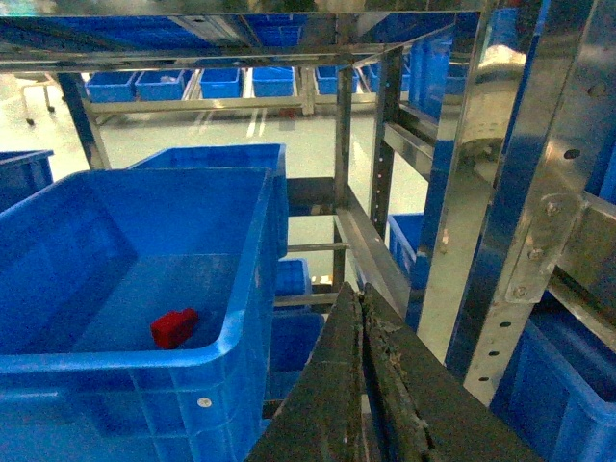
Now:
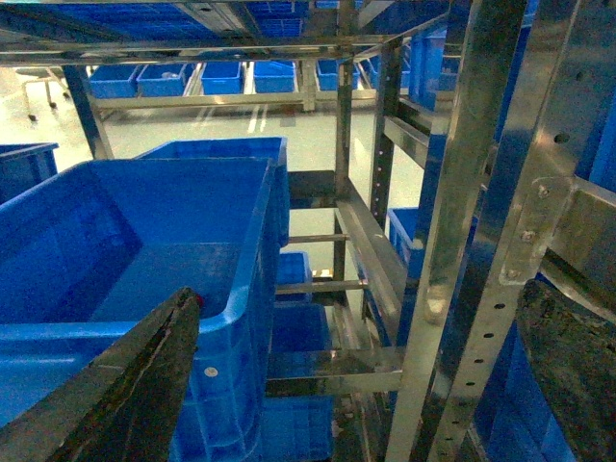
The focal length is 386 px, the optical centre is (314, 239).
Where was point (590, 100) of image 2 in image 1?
[602, 114]
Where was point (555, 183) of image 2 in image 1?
[565, 200]
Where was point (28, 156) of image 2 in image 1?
[22, 164]
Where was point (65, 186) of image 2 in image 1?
[57, 197]
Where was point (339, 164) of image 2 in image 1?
[338, 171]
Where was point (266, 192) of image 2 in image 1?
[263, 204]
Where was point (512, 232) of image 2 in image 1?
[520, 249]
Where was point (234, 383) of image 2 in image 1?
[229, 413]
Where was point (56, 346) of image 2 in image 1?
[38, 379]
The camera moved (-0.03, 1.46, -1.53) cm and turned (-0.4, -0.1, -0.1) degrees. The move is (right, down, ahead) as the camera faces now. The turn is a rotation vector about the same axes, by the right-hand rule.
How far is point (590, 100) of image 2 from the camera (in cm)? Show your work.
In image 1: (602, 114)
Lens distortion: small
Corrected for the turn = (602, 114) rotated by (0.4, 0.1, 0.1) degrees = (604, 111)
Disparity in x = 604 − 590 = 14 px
Pixels from centre = 604 − 314 = 290 px
Depth = (focal length × move right − pixels from centre × move ahead) / disparity = (386 × (-0.03) − 290 × (-1.53)) / 14 = (-11.58 − (-443.7)) / 14 = 432.12 / 14 = 30.9 cm
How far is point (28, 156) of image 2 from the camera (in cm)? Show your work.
In image 1: (22, 164)
Lens distortion: small
Corrected for the turn = (22, 164) rotated by (0.4, 0.1, 0.1) degrees = (23, 161)
Disparity in x = 23 − 28 = -5 px, too small to triangulate
Estimated depth ≈ 95.4 cm
